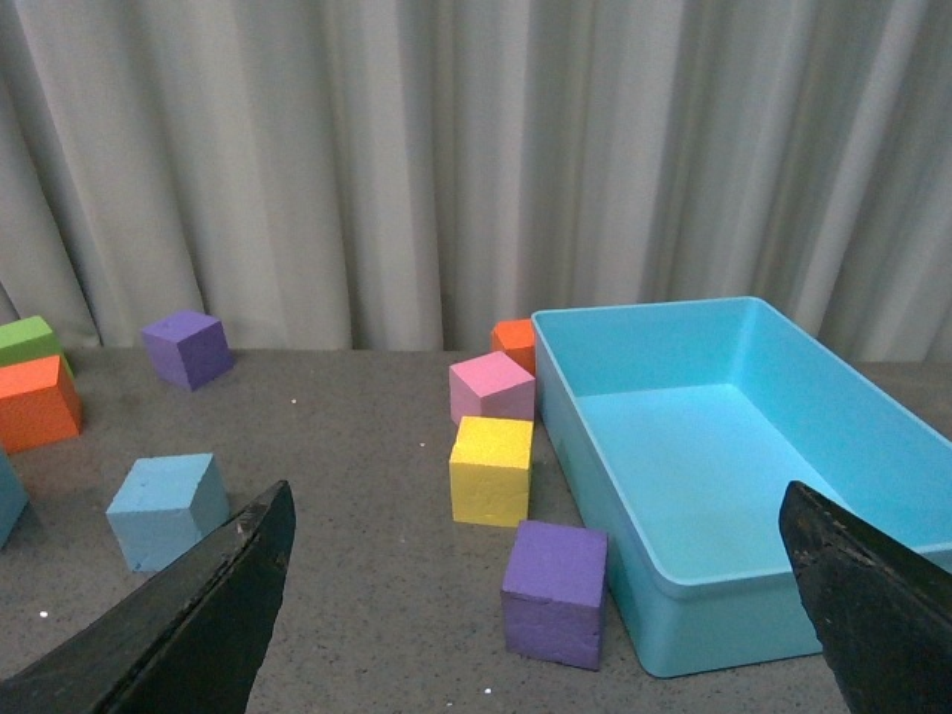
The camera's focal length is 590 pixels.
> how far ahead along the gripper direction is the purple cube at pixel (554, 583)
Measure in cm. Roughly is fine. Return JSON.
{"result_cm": 16}
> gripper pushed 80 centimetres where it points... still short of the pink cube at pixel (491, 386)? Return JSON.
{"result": false}
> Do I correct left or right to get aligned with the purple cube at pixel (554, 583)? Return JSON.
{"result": "right"}
